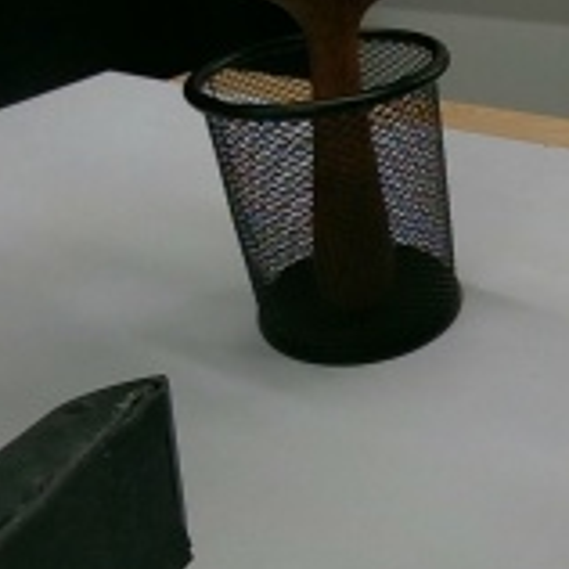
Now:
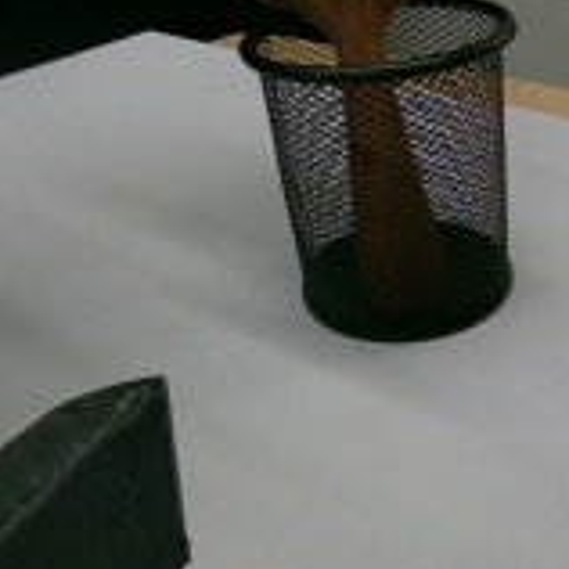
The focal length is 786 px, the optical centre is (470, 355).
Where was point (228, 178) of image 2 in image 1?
[188, 212]
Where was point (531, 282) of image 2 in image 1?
[479, 301]
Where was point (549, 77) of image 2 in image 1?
[503, 100]
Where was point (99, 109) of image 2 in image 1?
[59, 150]
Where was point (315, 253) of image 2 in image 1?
[268, 282]
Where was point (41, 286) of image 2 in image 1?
[3, 325]
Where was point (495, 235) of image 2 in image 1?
[442, 258]
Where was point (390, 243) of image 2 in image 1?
[340, 269]
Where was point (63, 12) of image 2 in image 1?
[25, 54]
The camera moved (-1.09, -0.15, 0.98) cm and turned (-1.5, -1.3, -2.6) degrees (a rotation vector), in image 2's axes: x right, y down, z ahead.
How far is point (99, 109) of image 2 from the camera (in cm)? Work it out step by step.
Match in image 1: (59, 150)
Lens distortion: small
With the camera's turn undone = (59, 150) rotated by (1.5, 1.3, 2.6) degrees = (89, 112)
Parallax in x = 89 - 99 = -10 px
Pixels from centre = 89 - 470 = -381 px
Depth = (focal length · move right - pixels from centre · move ahead) / parallax = (786 · (-1.09) - (-381) · 0.98) / (-10) = (-856.74 - (-373.38)) / (-10) = -483.36 / (-10) = 48.3 cm
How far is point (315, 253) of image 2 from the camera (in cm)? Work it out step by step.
Match in image 1: (268, 282)
Lens distortion: small
With the camera's turn undone = (268, 282) rotated by (1.5, 1.3, 2.6) degrees = (290, 253)
Parallax in x = 290 - 315 = -25 px
Pixels from centre = 290 - 470 = -180 px
Depth = (focal length · move right - pixels from centre · move ahead) / parallax = (786 · (-1.09) - (-180) · 0.98) / (-25) = (-856.74 - (-176.4)) / (-25) = -680.34 / (-25) = 27.2 cm
